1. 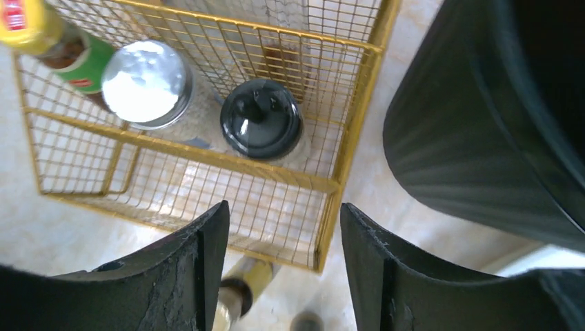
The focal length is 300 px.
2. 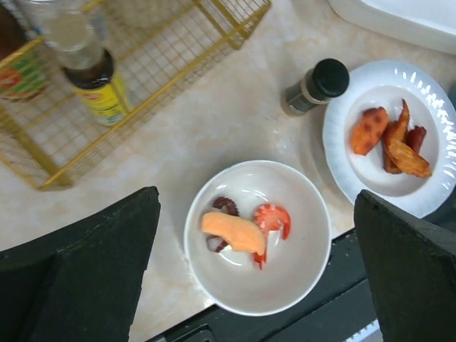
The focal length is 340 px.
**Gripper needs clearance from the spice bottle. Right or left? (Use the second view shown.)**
left

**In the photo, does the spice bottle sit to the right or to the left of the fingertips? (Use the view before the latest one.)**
left

